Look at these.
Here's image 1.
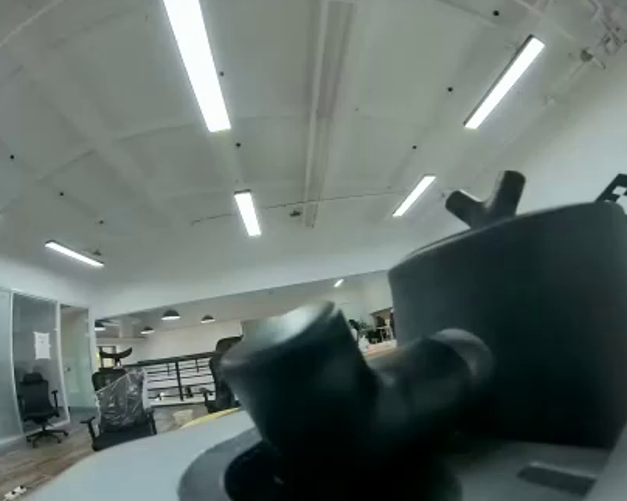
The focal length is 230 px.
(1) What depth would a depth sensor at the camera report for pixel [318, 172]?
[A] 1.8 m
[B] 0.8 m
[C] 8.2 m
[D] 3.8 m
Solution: D
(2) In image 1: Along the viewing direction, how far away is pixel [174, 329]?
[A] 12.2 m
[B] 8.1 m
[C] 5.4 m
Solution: C
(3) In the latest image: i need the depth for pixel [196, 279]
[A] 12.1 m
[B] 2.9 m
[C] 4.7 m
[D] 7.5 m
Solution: C
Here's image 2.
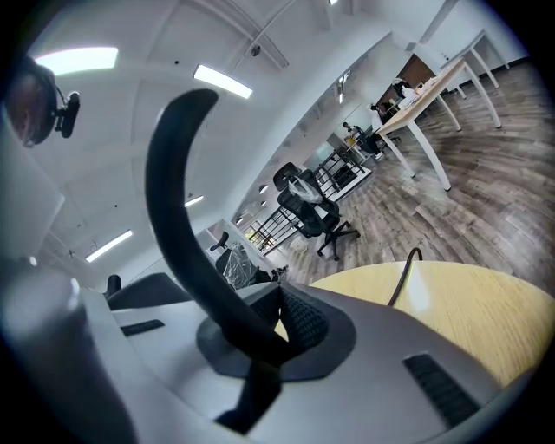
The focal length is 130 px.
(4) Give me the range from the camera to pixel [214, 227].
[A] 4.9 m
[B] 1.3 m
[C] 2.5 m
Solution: A
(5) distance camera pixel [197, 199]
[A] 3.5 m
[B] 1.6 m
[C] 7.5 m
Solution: A
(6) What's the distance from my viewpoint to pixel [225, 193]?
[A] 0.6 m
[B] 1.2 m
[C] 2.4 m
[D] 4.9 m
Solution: D
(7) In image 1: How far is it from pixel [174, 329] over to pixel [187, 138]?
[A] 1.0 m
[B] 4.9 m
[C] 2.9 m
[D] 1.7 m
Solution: B
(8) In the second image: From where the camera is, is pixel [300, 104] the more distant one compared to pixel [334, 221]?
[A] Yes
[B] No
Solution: A
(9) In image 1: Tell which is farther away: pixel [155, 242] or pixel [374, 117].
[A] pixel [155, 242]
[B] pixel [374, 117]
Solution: A
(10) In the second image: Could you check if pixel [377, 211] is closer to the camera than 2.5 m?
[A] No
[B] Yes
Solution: B
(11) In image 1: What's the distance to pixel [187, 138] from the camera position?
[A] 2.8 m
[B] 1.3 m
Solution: A
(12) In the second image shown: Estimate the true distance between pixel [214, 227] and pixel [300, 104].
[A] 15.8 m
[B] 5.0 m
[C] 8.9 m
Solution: B
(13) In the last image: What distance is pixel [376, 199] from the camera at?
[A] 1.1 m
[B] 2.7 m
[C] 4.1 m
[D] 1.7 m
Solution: D
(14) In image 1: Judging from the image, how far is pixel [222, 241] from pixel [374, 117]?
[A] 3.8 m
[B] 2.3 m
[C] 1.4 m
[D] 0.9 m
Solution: A
